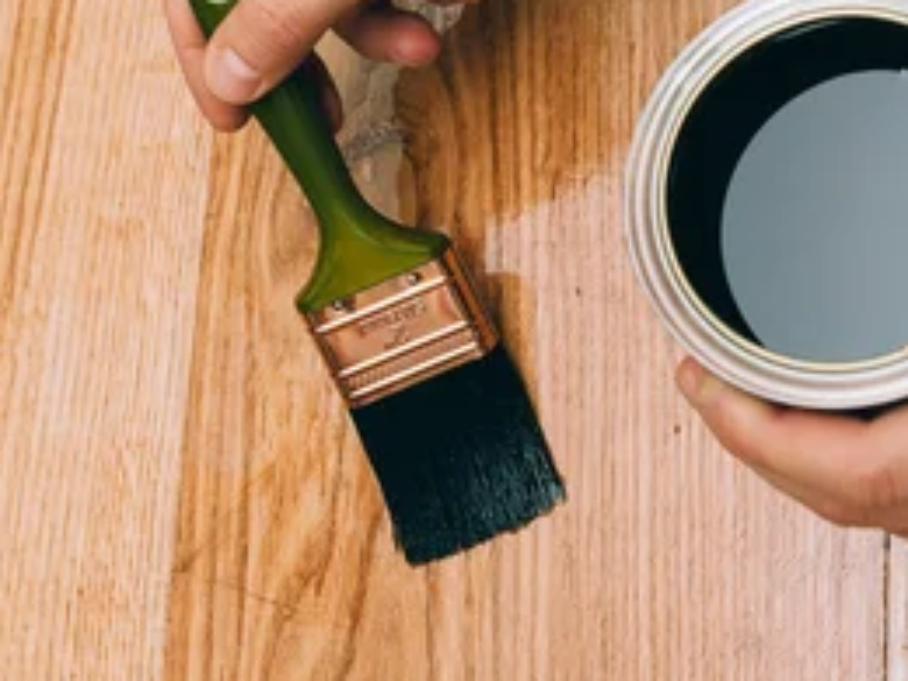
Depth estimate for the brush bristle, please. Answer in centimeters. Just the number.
81
